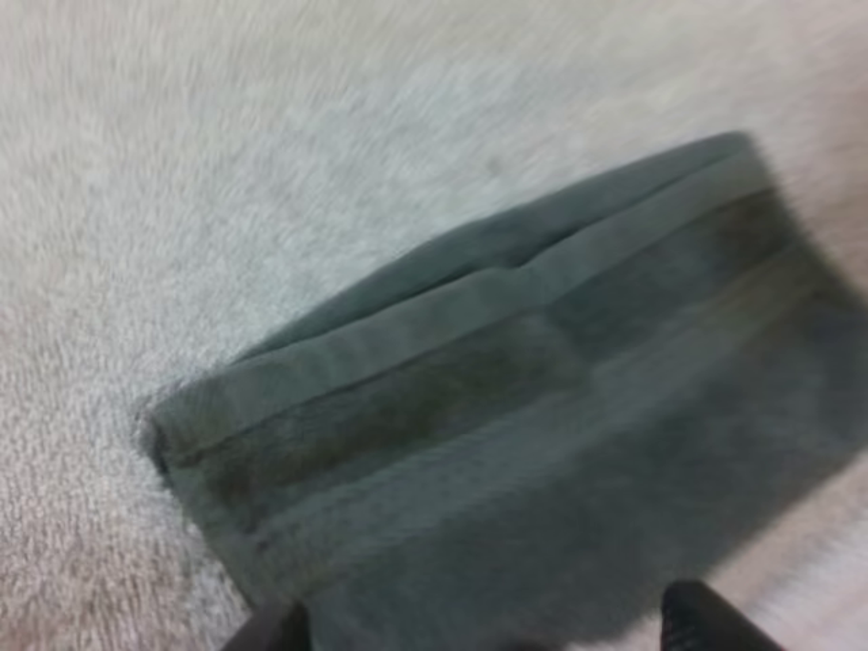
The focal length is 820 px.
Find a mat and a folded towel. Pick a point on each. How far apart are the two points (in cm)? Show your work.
Mat: at (204, 163), depth: about 24.6 cm
Folded towel: at (544, 446), depth: about 24.0 cm
Offset across the image: about 13.0 cm
Depth offset = 24.6 - 24.0 = 0.6 cm
Distance = sqrt(offset across the image^2 + depth offset^2) = sqrt(13.0^2 + 0.6^2) = 13.0 cm
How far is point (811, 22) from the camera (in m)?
0.397
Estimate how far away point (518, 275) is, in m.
0.279
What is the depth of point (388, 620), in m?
0.200
